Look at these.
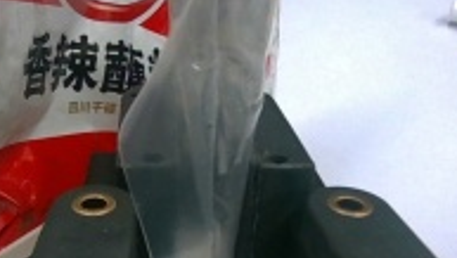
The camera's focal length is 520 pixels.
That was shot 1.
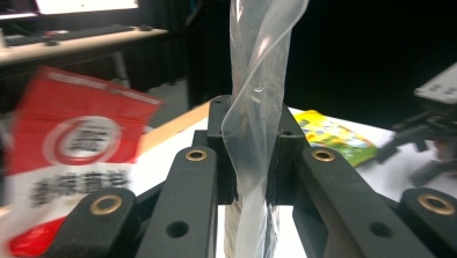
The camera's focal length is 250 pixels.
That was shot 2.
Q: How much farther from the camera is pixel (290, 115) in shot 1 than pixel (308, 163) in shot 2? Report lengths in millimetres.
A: 317
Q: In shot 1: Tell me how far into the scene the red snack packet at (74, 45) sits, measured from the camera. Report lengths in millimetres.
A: 229
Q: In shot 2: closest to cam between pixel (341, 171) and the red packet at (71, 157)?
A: pixel (341, 171)
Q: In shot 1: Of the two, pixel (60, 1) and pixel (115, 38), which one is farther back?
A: pixel (115, 38)
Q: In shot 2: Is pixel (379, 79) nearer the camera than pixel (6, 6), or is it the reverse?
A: pixel (379, 79)
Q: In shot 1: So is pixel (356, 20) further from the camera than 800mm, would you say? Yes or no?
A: no
